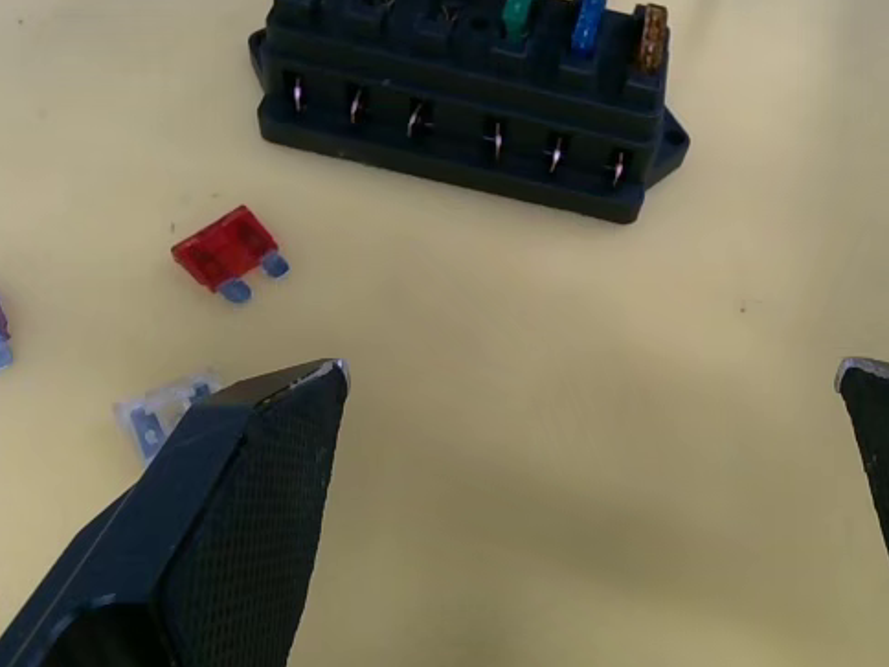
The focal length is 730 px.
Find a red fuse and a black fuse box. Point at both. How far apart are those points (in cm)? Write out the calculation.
Red fuse: at (236, 245), depth ≈ 16.6 cm
Black fuse box: at (390, 63), depth ≈ 16.8 cm
Offset in the image plane ≈ 5.5 cm
Depth offset = 16.8 − 16.6 = 0.2 cm
Distance = √(offset in the image plane² + depth offset²) = √(5.5² + 0.2²) = 5.5 cm
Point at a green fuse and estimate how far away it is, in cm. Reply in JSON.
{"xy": [517, 8], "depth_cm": 16.9}
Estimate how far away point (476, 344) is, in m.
0.168
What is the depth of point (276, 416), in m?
0.077
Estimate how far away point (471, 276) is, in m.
0.179
